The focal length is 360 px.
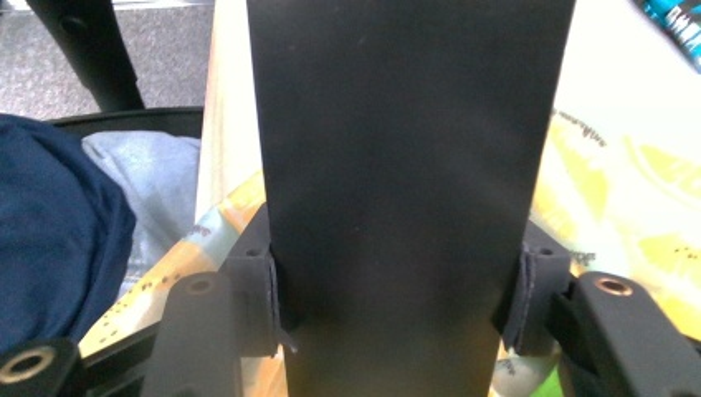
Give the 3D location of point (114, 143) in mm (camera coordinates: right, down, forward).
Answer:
(-231, -55, 351)

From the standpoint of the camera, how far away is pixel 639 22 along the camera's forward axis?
0.973ft

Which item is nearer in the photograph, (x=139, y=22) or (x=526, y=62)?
(x=526, y=62)

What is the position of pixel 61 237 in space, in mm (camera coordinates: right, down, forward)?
(-205, 27, 254)

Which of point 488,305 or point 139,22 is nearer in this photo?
point 488,305

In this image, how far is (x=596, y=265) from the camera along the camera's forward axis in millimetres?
141

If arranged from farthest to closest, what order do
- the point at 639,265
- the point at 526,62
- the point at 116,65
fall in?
the point at 116,65
the point at 639,265
the point at 526,62

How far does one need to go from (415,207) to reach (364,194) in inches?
0.41

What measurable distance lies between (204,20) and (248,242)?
131.6 cm

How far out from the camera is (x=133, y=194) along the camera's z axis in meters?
0.315

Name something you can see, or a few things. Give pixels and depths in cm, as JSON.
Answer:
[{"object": "box", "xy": [409, 166], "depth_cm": 6.7}]

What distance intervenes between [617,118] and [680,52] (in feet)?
0.312

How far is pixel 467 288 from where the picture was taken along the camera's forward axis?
0.079m

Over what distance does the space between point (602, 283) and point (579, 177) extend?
9.0 centimetres

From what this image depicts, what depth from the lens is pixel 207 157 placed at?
0.752ft

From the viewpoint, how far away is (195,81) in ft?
3.520

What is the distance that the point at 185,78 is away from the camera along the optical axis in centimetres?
107.7

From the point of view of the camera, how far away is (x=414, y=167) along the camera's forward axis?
6.7 centimetres
